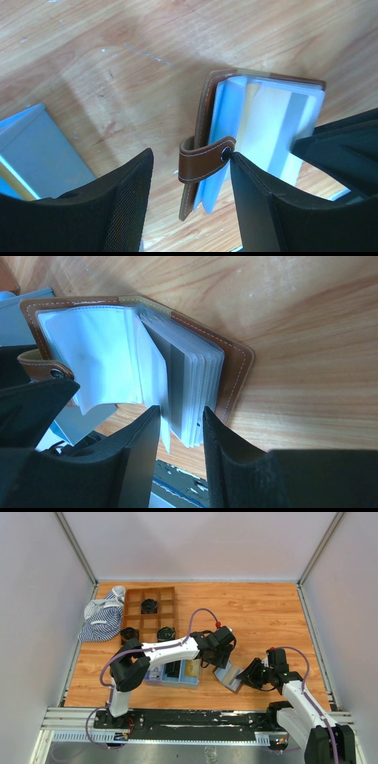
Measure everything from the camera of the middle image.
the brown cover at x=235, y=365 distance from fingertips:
5 centimeters
